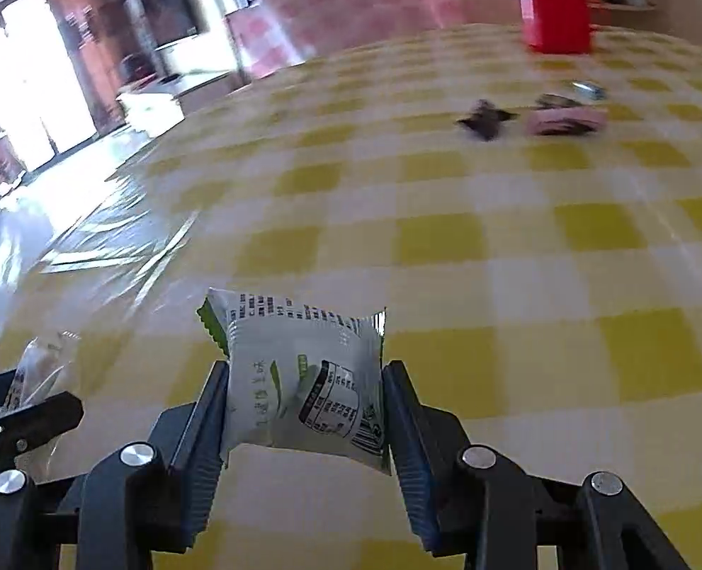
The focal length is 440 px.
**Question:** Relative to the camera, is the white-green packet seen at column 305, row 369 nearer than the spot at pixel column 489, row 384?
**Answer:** yes

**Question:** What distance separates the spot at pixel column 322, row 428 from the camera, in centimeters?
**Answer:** 10.4 centimeters

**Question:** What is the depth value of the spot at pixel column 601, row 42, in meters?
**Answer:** 0.687 meters

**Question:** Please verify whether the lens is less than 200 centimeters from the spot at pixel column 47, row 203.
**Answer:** no

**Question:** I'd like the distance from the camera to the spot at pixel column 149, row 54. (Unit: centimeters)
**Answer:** 414.4 centimeters

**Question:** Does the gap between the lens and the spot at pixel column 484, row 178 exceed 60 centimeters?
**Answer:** no

